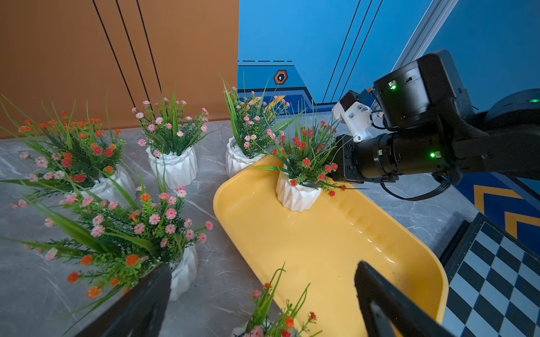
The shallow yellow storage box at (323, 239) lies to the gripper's right.
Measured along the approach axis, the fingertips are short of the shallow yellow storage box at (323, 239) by 0.214 metres.
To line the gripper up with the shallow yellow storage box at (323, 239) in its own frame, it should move 0.119 metres to the right and 0.209 metres down.
